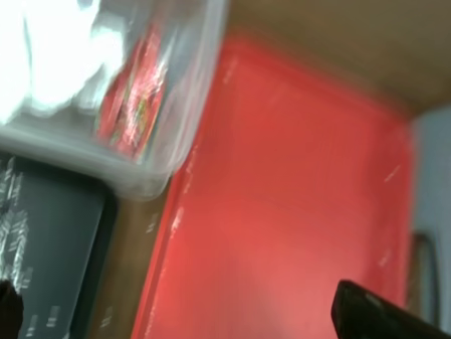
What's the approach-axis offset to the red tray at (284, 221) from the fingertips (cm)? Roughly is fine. It's 23 cm.
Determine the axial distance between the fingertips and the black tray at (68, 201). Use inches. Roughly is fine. Roughly 7 in.
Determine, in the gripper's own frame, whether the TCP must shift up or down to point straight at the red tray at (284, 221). For pointing at the red tray at (284, 221), the required vertical shift in the tool frame is down.
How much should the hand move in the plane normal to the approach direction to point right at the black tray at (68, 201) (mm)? The gripper should go 95 mm to the left and 67 mm down.
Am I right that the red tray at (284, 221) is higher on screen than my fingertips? Yes.
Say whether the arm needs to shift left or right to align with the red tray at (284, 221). Easy: right.
